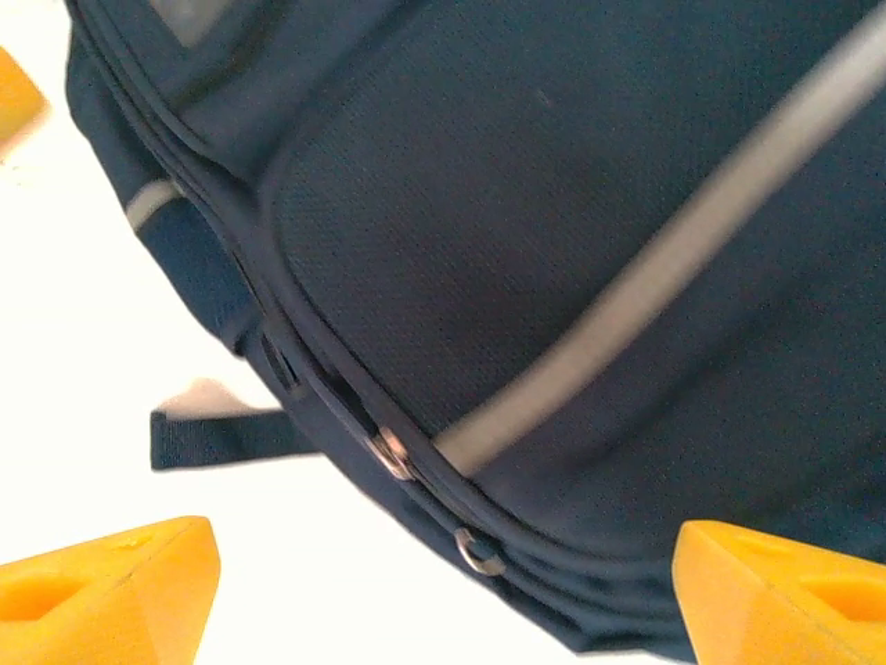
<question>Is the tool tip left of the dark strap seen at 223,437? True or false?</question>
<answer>False</answer>
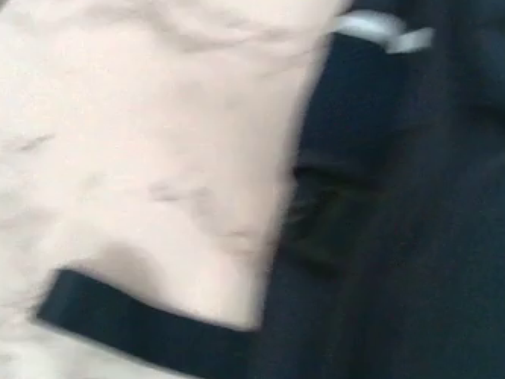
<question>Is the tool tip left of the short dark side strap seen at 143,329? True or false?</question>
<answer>False</answer>
